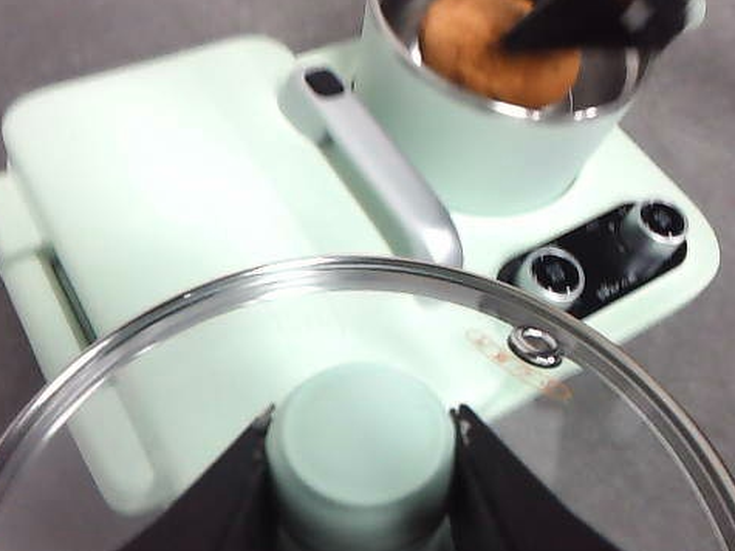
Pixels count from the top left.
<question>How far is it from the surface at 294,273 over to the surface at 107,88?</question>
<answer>Approx. 238 mm</answer>
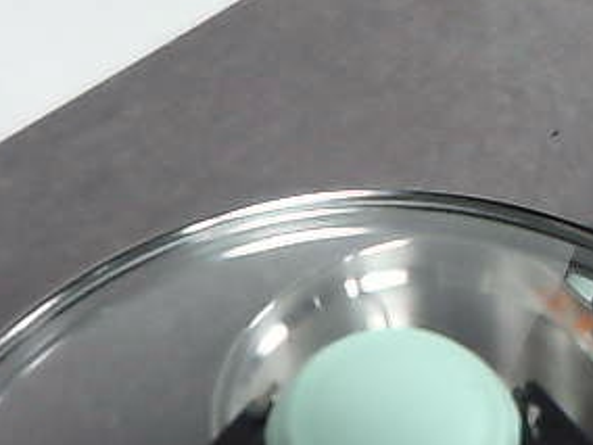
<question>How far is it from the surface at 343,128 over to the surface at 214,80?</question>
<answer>Approx. 111 mm</answer>
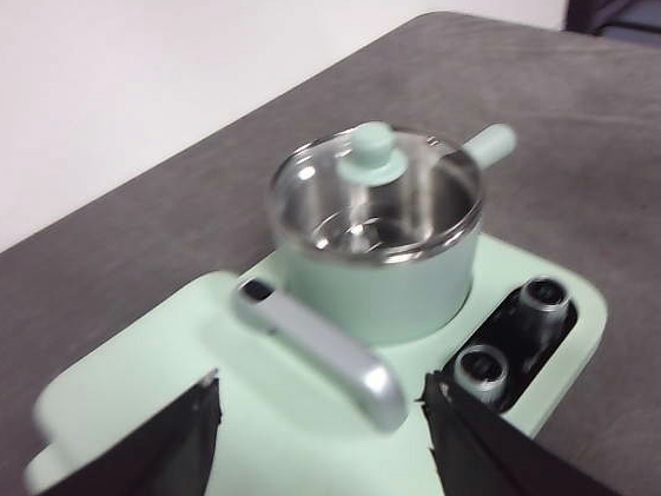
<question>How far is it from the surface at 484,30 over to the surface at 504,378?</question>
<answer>Approx. 771 mm</answer>
